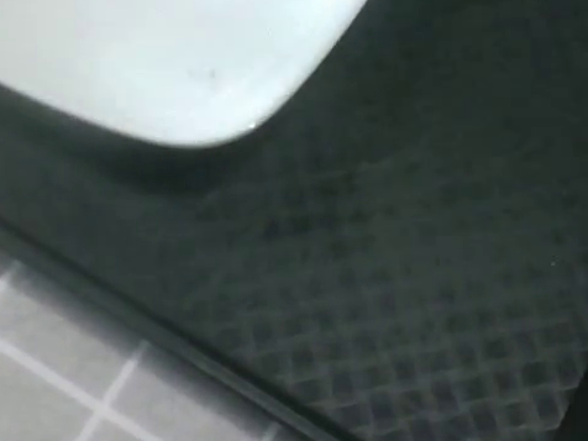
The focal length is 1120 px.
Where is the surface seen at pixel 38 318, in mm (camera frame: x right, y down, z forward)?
(-80, 30, 356)

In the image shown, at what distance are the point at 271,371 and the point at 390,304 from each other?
0.04 m

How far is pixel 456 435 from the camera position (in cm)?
35.7

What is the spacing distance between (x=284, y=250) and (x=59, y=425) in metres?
0.09

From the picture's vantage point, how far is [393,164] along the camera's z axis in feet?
1.25

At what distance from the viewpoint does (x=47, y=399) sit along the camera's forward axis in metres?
0.35

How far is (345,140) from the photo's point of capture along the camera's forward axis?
1.256ft

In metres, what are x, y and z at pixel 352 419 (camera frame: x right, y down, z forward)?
(0.019, 0.063, 0.355)

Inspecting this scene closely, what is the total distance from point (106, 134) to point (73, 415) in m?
0.09

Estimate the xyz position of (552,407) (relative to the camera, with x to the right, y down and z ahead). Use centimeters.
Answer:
(8.4, 6.0, 36.3)

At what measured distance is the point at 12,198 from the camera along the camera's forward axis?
364mm

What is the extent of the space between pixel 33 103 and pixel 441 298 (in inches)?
5.89

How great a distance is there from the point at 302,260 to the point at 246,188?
30 mm

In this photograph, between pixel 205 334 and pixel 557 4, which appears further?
pixel 557 4

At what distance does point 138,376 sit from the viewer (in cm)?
35.4

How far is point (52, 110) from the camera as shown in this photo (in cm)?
37.3

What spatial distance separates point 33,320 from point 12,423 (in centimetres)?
3.2

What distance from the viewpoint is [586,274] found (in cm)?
37.8

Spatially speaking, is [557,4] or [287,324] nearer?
[287,324]

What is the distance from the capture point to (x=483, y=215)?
380mm
